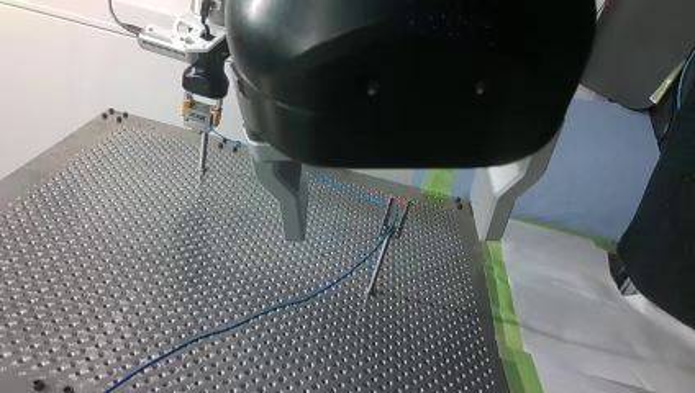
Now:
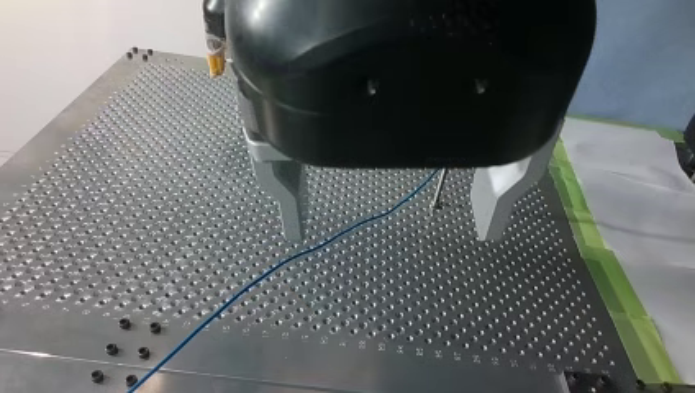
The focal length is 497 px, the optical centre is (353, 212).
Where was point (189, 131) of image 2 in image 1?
[145, 196]
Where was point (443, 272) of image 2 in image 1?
[365, 360]
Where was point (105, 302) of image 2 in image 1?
[24, 360]
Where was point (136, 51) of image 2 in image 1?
[112, 112]
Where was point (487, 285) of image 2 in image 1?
[405, 377]
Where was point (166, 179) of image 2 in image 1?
[112, 241]
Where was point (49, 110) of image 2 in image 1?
[23, 152]
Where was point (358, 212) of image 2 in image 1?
[294, 291]
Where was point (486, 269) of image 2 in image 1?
[406, 361]
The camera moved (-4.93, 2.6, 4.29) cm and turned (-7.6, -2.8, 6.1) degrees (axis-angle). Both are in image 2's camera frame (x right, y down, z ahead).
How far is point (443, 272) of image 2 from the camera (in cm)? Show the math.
Match in image 1: (365, 360)
Lens distortion: small
With the camera's turn undone = (365, 360) rotated by (7.6, 2.8, -6.1) degrees = (400, 288)
Parallax in x = 400 − 443 = -43 px
Pixels from centre = 400 − 353 = 47 px
Depth = (focal length × move right − pixels from centre × move ahead) ÷ parallax = (497 × (-4.93) − 47 × 4.29) ÷ (-43) = (-2450.21 − 201.63) ÷ (-43) = -2651.84 ÷ (-43) = 61.7 cm
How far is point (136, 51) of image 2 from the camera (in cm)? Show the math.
Match in image 1: (112, 112)
Lens distortion: small
With the camera's turn undone = (112, 112) rotated by (7.6, 2.8, -6.1) degrees = (121, 70)
Parallax in y = 70 − 51 = 19 px
Pixels from centre = 70 − 212 = -142 px
Depth = (focal length × move down − pixels from centre × move ahead) ÷ parallax = (497 × 2.6 − (-142) × 4.29) ÷ 19 = (1292.2 − (-609.18)) ÷ 19 = 1901.38 ÷ 19 = 100.1 cm
